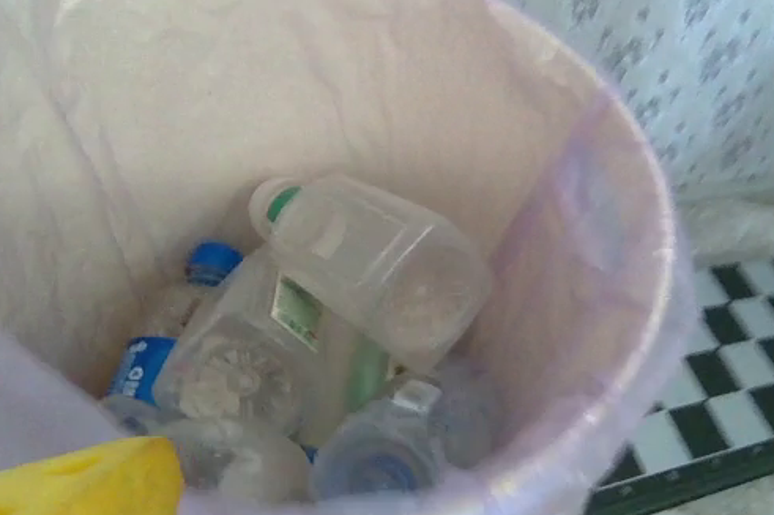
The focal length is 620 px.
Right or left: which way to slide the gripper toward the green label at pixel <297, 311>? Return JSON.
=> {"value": "left"}
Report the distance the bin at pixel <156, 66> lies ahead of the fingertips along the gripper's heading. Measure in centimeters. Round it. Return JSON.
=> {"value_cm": 22}
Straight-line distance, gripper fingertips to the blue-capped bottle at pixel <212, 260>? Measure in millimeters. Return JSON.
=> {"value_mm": 319}
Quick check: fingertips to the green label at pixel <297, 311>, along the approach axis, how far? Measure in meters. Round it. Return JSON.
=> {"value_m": 0.16}
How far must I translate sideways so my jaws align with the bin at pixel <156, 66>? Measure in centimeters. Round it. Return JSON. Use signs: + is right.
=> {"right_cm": -15}
